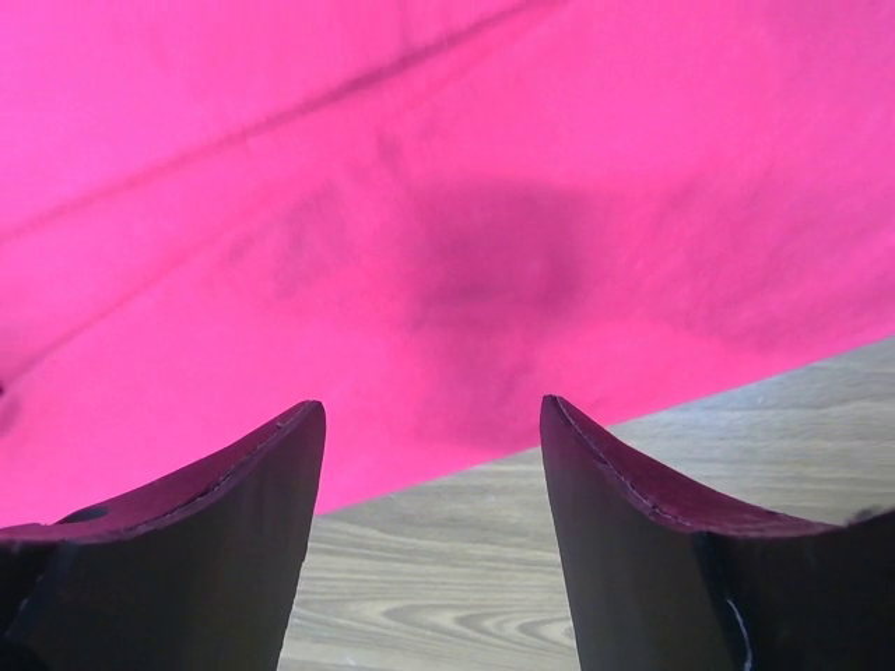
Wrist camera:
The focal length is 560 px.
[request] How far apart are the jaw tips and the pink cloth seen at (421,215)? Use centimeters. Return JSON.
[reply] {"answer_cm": 6.7}
